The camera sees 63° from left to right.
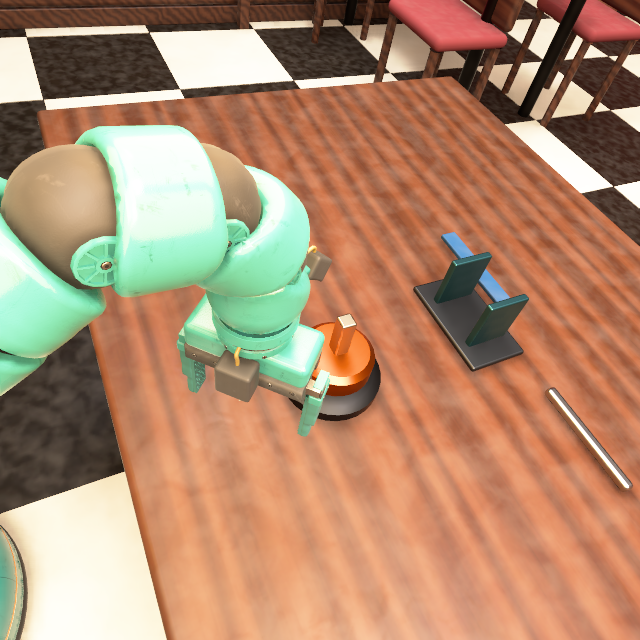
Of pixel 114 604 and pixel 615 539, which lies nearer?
pixel 615 539

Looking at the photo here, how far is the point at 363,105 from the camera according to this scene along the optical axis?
1.194 meters

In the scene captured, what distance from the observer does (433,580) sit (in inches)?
22.30

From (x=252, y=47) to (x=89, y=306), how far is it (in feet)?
10.331

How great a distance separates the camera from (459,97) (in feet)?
4.237

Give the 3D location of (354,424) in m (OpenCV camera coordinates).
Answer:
(0.045, 0.135, 0.672)

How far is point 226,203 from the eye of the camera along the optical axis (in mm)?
274

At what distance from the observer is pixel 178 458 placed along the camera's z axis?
608mm

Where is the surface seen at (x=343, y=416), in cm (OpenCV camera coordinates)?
(3.0, 12.4, 66.4)

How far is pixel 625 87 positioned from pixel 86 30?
3.355 metres

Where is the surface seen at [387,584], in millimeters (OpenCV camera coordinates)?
(72, 284, 557)

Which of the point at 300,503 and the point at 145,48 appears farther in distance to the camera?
the point at 145,48

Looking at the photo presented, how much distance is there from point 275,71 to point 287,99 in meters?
1.902

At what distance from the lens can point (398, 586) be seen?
0.557 metres

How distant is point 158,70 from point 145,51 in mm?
209

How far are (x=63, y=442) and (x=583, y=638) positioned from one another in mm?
1278

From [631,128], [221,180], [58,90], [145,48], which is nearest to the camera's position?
[221,180]

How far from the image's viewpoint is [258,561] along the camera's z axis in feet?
1.809

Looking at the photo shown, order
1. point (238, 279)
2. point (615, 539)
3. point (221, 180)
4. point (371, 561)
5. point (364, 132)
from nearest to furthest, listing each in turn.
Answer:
point (221, 180) < point (238, 279) < point (371, 561) < point (615, 539) < point (364, 132)

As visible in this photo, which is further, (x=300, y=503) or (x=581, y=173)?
(x=581, y=173)

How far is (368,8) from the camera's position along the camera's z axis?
3.125 metres

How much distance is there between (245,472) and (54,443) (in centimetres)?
100.2

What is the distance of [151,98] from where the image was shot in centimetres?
248.7
